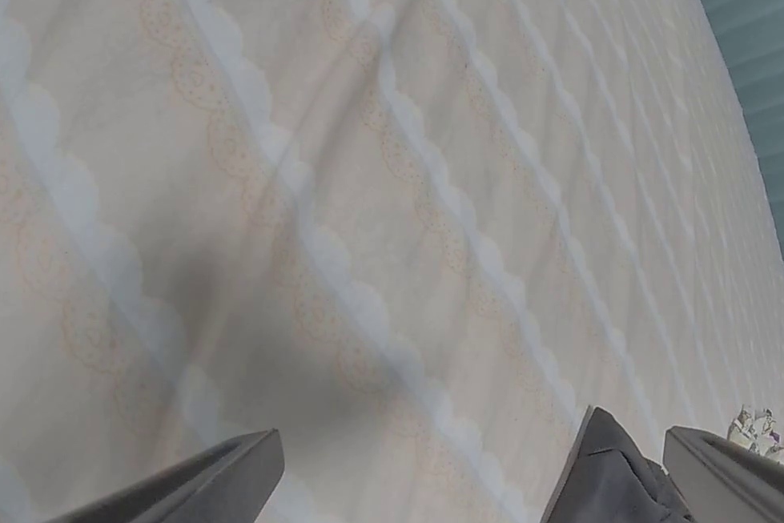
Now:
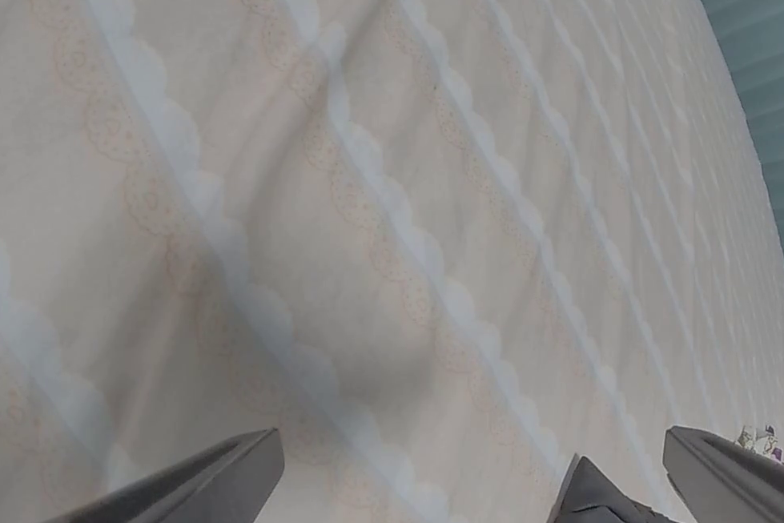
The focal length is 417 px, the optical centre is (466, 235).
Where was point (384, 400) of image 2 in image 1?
[428, 337]
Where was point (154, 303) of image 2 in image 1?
[233, 235]
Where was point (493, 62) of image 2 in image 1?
[514, 46]
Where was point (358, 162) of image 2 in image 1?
[404, 125]
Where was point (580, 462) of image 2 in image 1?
[594, 412]
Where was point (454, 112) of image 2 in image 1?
[482, 88]
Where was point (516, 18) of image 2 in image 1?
[532, 9]
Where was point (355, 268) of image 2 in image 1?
[404, 217]
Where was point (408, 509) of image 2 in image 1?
[447, 443]
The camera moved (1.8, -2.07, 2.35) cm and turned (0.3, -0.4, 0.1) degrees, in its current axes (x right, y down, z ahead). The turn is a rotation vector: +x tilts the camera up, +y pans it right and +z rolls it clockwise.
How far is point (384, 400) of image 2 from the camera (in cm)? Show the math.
In image 1: (428, 337)
Lens distortion: too large to triangulate
Estimated depth ≈ 16.6 cm
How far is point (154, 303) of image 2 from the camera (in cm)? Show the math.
In image 1: (233, 235)
Lens distortion: too large to triangulate
Estimated depth ≈ 11.3 cm
